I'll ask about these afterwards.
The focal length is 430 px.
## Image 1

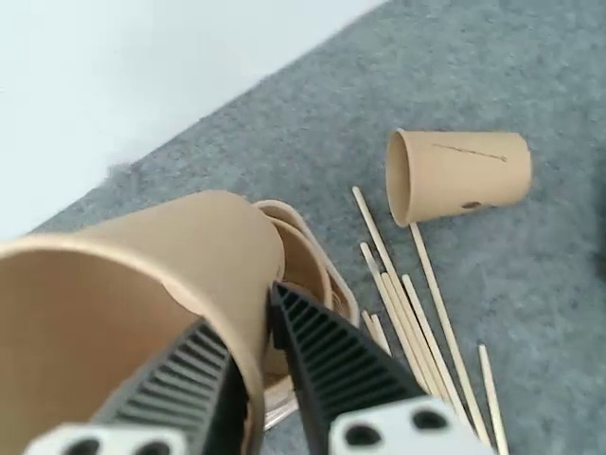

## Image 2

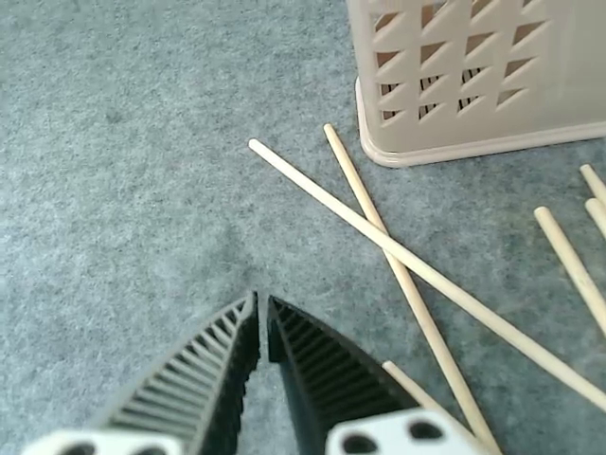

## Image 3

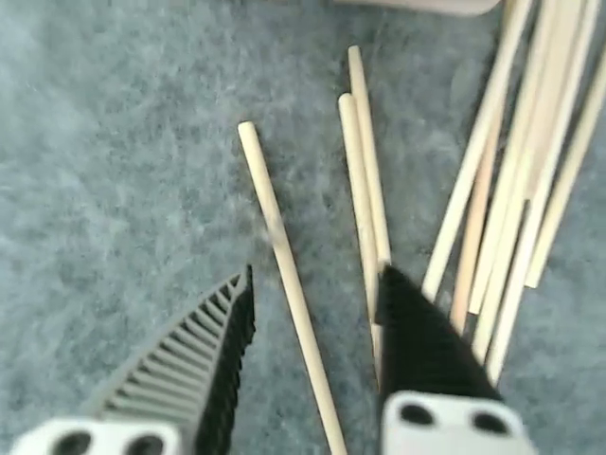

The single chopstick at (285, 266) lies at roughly 15.1 centimeters from the camera.
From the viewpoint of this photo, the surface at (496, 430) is 7.2 centimeters away.
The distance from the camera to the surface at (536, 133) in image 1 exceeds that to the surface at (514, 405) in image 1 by 6.9 centimeters.
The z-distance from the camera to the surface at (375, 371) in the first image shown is 8.9 centimeters.
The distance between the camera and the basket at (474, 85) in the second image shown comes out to 16.2 centimeters.
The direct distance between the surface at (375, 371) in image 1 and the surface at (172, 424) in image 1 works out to 4.1 centimeters.
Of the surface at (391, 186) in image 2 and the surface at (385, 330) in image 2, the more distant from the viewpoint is the surface at (391, 186) in image 2.
